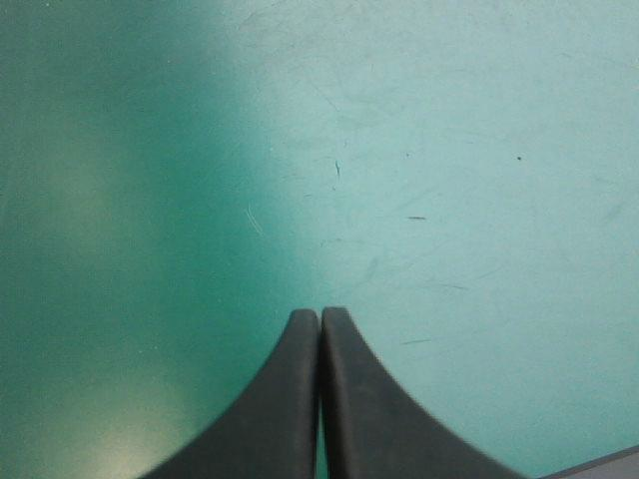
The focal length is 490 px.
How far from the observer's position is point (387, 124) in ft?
0.931

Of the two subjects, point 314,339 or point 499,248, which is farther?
point 499,248

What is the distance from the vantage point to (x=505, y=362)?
0.770 feet

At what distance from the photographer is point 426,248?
0.841ft

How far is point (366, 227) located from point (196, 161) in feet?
0.340

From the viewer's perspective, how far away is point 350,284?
0.825 ft

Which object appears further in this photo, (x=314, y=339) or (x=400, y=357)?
(x=400, y=357)

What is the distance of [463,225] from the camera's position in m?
0.260

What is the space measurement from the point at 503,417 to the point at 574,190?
123 mm

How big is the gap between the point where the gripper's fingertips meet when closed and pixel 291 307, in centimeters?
13.0

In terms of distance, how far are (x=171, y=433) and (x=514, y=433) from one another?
156 mm

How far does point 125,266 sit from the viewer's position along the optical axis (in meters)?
0.260

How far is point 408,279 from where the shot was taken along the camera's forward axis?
0.824 feet

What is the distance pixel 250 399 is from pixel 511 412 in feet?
0.620

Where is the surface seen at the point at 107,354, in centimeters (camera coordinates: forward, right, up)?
(24.5, -10.2, -6.9)

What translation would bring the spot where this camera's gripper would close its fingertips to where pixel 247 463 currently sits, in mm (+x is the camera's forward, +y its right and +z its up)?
(-60, -10, 1)

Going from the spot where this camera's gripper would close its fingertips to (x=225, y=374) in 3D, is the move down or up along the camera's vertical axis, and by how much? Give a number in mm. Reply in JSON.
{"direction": "down", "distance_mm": 45}

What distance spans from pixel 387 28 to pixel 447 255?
0.487ft

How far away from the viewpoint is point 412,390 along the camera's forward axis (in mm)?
232

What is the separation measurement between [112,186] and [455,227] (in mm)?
189

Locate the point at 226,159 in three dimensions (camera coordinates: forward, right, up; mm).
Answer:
(281, -51, 32)

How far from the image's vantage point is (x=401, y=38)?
304mm

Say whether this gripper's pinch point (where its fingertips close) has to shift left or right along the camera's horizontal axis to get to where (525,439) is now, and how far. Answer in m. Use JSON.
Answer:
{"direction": "right", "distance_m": 0.092}

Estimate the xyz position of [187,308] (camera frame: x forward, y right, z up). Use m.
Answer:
(0.251, -0.065, -0.048)

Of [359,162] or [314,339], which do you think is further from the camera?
[359,162]
